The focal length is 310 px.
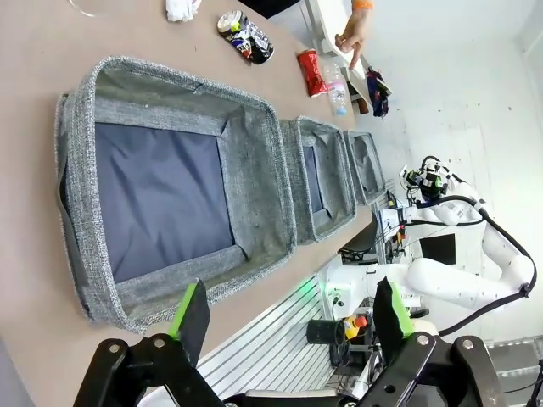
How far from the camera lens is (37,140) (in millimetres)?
215

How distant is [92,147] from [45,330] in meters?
0.166

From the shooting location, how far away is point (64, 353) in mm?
209

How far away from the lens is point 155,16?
0.347 metres

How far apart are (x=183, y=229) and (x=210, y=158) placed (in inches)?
4.35

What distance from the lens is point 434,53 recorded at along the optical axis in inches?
119.06

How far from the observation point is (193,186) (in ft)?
1.249

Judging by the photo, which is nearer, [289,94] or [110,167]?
[110,167]

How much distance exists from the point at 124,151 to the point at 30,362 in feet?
0.759

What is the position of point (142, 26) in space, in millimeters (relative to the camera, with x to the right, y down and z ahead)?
(-174, -238, 328)

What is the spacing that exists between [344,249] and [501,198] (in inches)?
99.32

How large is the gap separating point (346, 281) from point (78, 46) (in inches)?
38.84

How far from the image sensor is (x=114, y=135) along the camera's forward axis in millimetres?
284

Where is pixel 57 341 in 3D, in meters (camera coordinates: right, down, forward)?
(-0.194, 0.119, 0.206)

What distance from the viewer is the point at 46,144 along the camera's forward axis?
22.3 centimetres

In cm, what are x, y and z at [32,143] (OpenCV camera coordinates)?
(-21.7, -5.8, 21.0)

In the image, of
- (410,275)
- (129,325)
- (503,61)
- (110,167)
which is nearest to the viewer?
(129,325)

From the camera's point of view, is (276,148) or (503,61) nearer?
(276,148)

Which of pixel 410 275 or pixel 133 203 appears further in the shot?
pixel 410 275

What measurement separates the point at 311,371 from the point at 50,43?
1035 mm

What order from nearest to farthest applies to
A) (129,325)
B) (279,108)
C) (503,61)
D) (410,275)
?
(129,325), (279,108), (410,275), (503,61)

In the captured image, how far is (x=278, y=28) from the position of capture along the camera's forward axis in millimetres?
684

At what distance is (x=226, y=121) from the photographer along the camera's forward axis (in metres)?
0.438
